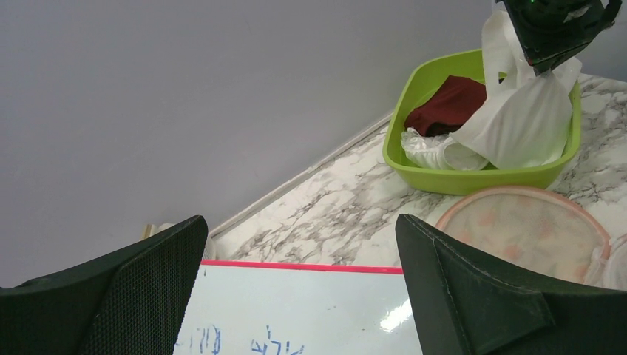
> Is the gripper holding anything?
No, the gripper's jaws are open with nothing held between them.
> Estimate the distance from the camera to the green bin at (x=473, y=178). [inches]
The green bin at (x=473, y=178) sits about 18.1 inches away.
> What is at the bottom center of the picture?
It is a glossy white board with a red edge and blue handwritten marks.
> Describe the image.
Open black gripper jaws face a marble-patterned surface with a green bin holding white plastic and dark red cloth, a white board with blue writing, and a pale round-edged item, beside a plain grey wall.
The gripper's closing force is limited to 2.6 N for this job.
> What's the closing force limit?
2.6 N
